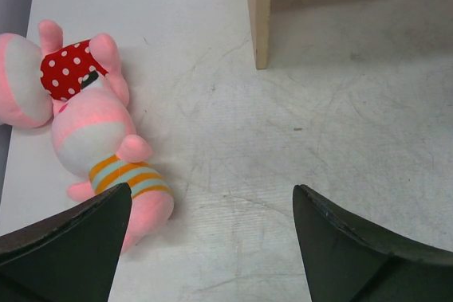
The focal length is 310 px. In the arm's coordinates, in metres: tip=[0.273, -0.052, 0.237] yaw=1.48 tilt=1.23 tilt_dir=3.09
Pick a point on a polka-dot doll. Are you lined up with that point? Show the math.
Polka-dot doll: at (41, 79)
Where the gripper would land if lowered vertically: (239, 235)
Offset right in the image ≈ -0.237 m
Offset up in the image ≈ 0.177 m
Image right, in the arm's axes = (cos(yaw), sin(yaw)) = (cos(1.48), sin(1.48)) = (0.091, 0.996)
Image up, in the arm's axes = (-sin(yaw), cos(yaw)) = (-0.996, 0.091)
Move = offset right × image right + offset up × image up = -0.237 × (0.091, 0.996) + 0.177 × (-0.996, 0.091) = (-0.198, -0.220) m
Target = tip + move = (0.273, -0.052) + (-0.198, -0.220) = (0.075, -0.272) m
Length of the move = √((-0.198)² + (-0.220)²) = 0.296 m
Lined up (within 0.02 m)? 0.296 ≥ 0.02, so no
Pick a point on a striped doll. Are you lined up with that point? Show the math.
Striped doll: at (105, 151)
Where the gripper would land if lowered vertically: (239, 235)
Offset right in the image ≈ -0.131 m
Offset up in the image ≈ 0.075 m
Image right, in the arm's axes = (cos(yaw), sin(yaw)) = (cos(1.48), sin(1.48)) = (0.091, 0.996)
Image up, in the arm's axes = (-sin(yaw), cos(yaw)) = (-0.996, 0.091)
Move = offset right × image right + offset up × image up = -0.131 × (0.091, 0.996) + 0.075 × (-0.996, 0.091) = (-0.087, -0.124) m
Target = tip + move = (0.273, -0.052) + (-0.087, -0.124) = (0.186, -0.176) m
Length of the move = √((-0.087)² + (-0.124)²) = 0.151 m
Lined up (within 0.02 m)? 0.151 ≥ 0.02, so no
